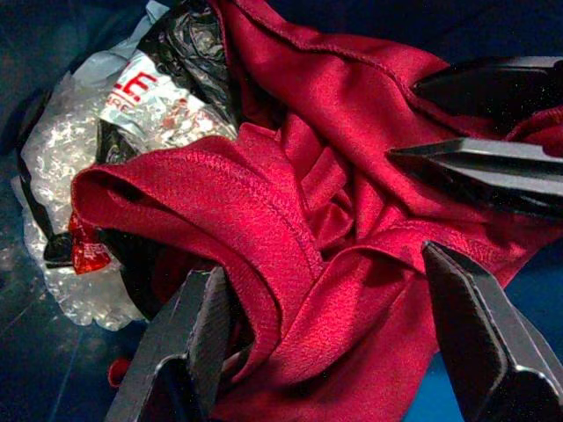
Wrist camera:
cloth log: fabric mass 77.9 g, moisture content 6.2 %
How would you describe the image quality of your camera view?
Grainy, with dark shadows and strong contrast
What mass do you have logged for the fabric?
The logged fabric mass is 77.9 g.
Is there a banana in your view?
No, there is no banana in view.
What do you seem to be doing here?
I seem to be reaching for or handling a piece of crumpled red fabric.
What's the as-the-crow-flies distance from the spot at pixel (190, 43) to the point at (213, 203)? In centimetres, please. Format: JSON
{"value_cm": 14.1}
